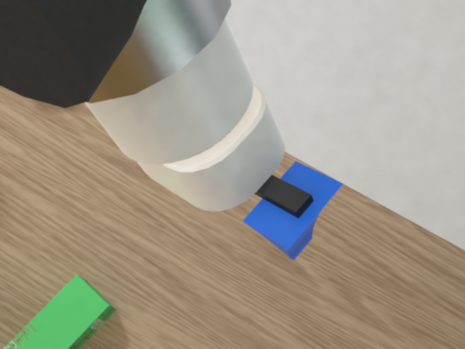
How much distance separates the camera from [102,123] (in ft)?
0.806

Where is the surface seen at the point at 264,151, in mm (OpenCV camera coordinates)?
(14, -10, 263)

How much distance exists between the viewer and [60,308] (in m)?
0.554

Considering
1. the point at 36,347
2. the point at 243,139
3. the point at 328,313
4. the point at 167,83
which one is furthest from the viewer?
the point at 328,313

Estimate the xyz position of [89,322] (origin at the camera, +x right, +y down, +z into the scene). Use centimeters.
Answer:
(-13.7, 14.1, 55.0)

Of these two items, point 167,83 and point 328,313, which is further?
point 328,313

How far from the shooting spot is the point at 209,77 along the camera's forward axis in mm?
229

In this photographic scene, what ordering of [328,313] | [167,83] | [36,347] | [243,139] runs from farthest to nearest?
[328,313], [36,347], [243,139], [167,83]

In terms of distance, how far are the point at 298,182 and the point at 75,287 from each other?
0.356m

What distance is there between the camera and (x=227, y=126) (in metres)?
0.247

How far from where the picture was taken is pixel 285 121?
1.562m

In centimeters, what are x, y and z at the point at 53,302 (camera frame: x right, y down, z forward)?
(-17.3, 12.3, 55.6)

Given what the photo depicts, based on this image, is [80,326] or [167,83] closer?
[167,83]

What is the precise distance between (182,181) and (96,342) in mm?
378

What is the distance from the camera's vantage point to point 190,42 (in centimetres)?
20.8

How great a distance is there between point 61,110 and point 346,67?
3.638 ft

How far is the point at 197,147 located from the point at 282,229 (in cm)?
5.5

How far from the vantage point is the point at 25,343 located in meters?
0.543

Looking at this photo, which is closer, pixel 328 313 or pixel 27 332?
pixel 27 332

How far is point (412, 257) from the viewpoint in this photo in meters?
0.610

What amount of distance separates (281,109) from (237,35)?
26.3cm

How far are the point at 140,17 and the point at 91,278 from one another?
1.492 ft

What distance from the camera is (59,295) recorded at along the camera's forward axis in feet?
1.830
